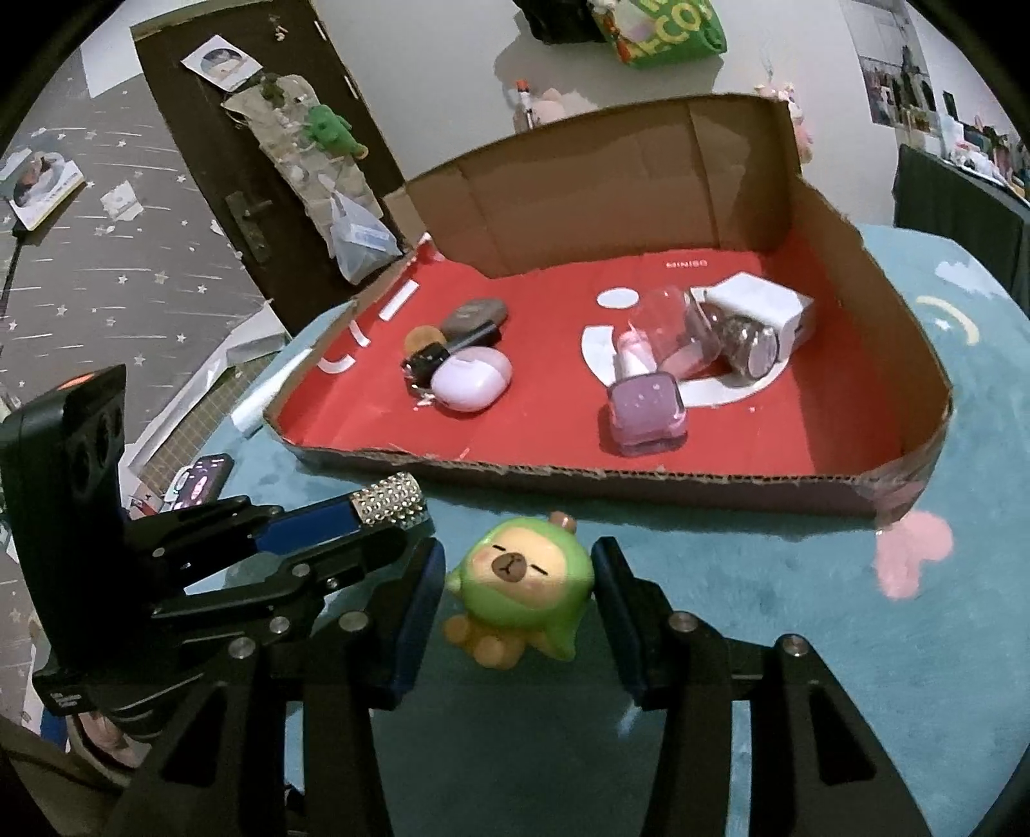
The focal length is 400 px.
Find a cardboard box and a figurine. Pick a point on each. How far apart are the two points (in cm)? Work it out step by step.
Cardboard box: pixel (702, 176), depth ≈ 23.5 cm
Figurine: pixel (523, 583), depth ≈ 10.0 cm
Gap in the image plane ≈ 29.2 cm
Depth gap = 23.5 − 10.0 = 13.5 cm
Straight-line distance = √(gap in the image plane² + depth gap²) = √(29.2² + 13.5²) = 32.2 cm
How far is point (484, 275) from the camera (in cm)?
39.2
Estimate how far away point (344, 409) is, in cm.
28.2
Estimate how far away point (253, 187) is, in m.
0.804
